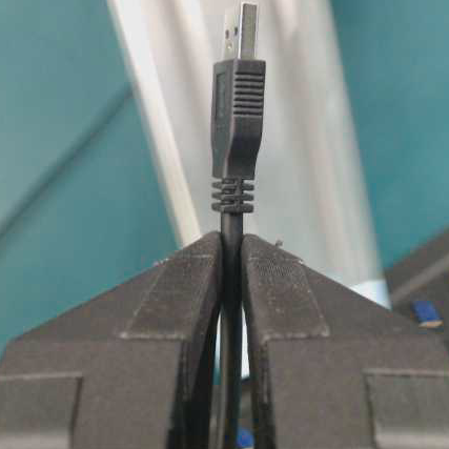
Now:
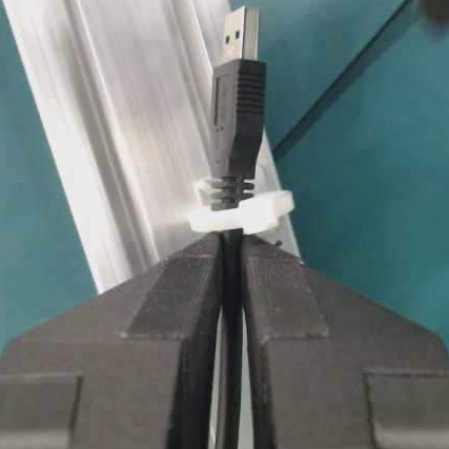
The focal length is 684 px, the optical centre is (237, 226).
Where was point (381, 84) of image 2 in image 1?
out of view
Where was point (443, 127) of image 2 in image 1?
out of view
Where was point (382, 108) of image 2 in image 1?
out of view
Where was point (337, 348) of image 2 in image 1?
on the gripper
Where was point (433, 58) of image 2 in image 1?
out of view
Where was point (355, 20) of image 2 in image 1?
out of view
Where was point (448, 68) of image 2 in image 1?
out of view
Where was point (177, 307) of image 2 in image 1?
on the gripper
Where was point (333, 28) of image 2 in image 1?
out of view
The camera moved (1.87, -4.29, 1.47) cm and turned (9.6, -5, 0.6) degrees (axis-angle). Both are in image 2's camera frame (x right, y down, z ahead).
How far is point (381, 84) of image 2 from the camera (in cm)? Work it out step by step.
Match in image 1: out of view, so can't triangulate
Depth by eye ≈ 23.6 cm
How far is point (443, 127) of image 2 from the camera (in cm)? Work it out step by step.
Match in image 1: out of view, so can't triangulate
Depth by eye ≈ 24.1 cm
